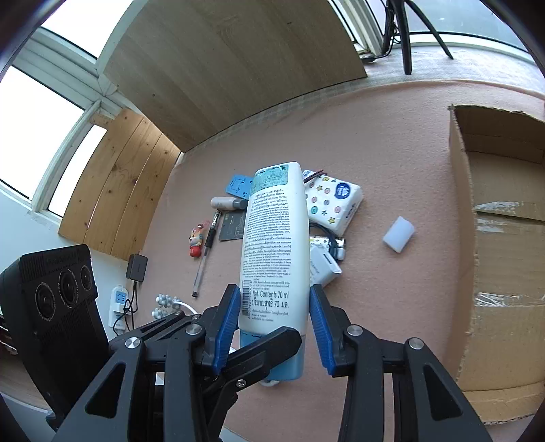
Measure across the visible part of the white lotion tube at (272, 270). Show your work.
Real span: about 3.7 cm
Edge pixels: (241, 269), (309, 272)
Span in the image = sqrt((309 - 241)^2 + (272 - 269)^2) = 68 px
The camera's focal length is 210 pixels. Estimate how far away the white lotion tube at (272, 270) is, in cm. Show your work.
Distance = focal length * real span / span in the image = 210 * 3.7 / 68 = 11.4 cm
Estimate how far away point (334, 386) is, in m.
0.16
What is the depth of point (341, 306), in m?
0.19
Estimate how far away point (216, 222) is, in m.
0.34
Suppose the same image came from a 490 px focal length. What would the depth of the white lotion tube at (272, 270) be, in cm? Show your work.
Distance = focal length * real span / span in the image = 490 * 3.7 / 68 = 26.7 cm
